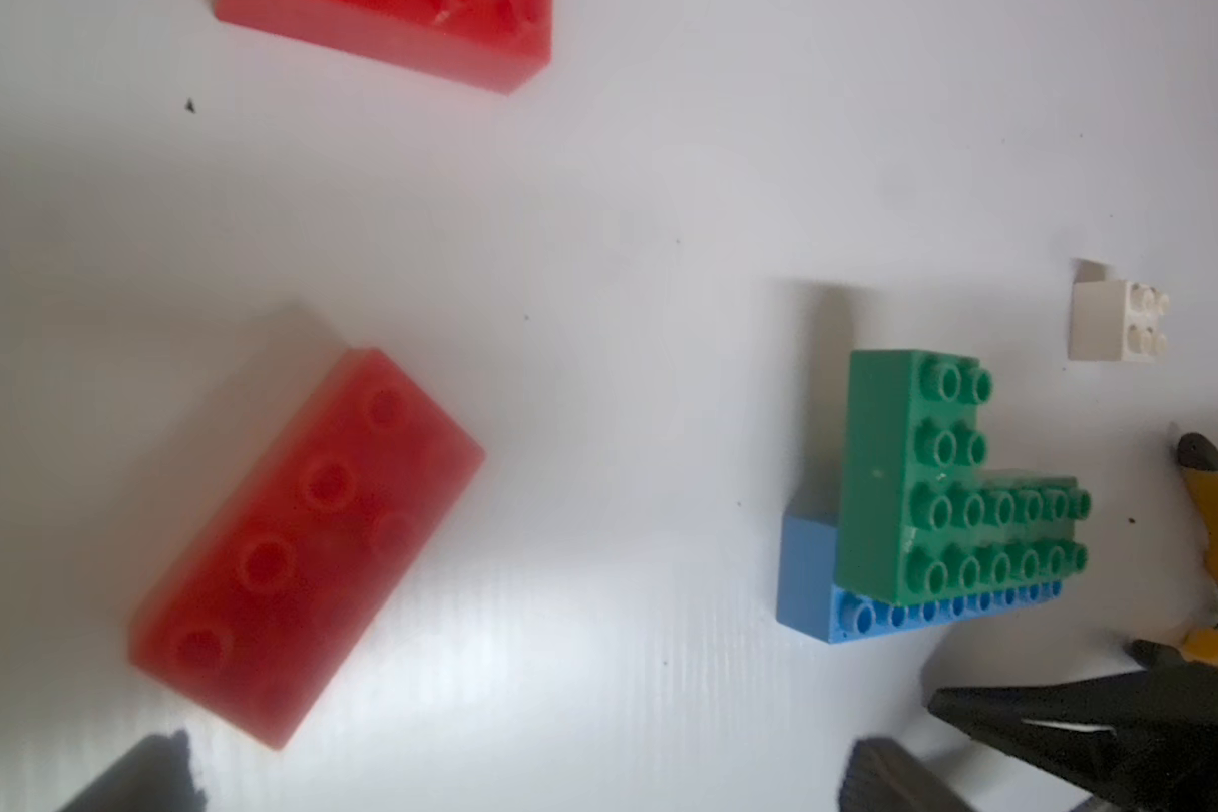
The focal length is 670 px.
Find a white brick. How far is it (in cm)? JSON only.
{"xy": [1118, 322], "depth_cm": 27.6}
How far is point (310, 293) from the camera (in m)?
0.138
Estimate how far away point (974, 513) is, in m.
0.192
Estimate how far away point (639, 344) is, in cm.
17.8
